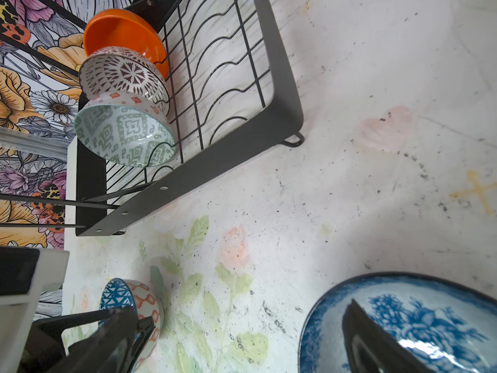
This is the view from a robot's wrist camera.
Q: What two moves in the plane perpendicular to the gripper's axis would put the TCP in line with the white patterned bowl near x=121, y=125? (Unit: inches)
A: It's 6.6 in to the left and 1.5 in up in the gripper's frame.
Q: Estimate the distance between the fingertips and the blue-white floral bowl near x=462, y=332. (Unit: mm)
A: I'd put it at 133 mm.
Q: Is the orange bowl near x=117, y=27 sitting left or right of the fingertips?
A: Should be left.
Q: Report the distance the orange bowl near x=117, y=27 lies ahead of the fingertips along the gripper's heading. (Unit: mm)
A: 296 mm more.
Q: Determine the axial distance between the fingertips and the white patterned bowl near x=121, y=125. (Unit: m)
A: Looks like 0.258 m.
